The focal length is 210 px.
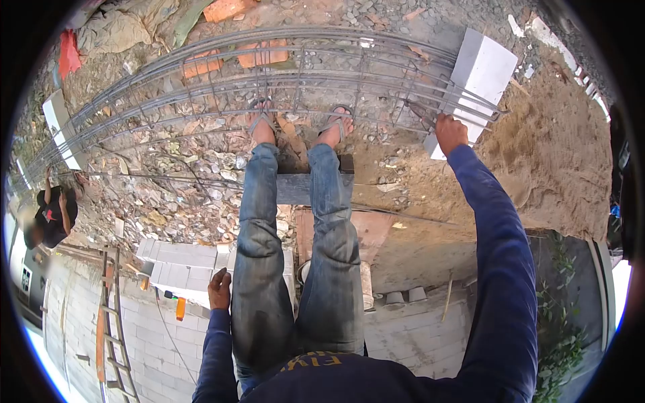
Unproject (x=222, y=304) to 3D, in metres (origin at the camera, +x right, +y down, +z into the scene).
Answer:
(-0.253, 0.236, 0.455)

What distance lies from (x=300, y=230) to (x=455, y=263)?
1.487m

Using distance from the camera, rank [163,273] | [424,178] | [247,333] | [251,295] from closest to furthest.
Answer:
[247,333]
[251,295]
[424,178]
[163,273]

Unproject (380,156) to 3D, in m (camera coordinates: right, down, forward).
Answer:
(0.273, -0.261, 0.890)

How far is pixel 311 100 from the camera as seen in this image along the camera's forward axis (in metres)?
0.679

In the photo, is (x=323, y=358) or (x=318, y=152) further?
(x=318, y=152)

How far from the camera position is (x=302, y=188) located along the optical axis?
2.871 feet

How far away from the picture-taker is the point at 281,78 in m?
0.482

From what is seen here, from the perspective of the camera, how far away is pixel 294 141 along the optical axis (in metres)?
0.833

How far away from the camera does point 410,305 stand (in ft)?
6.864

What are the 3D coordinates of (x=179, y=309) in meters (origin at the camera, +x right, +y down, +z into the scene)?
(-1.138, 0.781, 1.244)

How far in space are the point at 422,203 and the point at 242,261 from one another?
3.362ft

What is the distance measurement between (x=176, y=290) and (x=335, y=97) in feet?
5.060

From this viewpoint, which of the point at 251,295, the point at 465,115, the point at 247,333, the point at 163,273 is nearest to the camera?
the point at 247,333

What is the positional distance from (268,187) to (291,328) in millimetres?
451

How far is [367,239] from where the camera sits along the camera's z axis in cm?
132.1

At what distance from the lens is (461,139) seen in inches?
15.37

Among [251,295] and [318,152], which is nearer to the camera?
[251,295]

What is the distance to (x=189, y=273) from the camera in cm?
122.2

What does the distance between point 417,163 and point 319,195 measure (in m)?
0.580

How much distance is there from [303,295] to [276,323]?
0.120 m

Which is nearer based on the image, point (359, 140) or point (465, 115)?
point (465, 115)

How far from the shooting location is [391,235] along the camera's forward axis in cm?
129.6
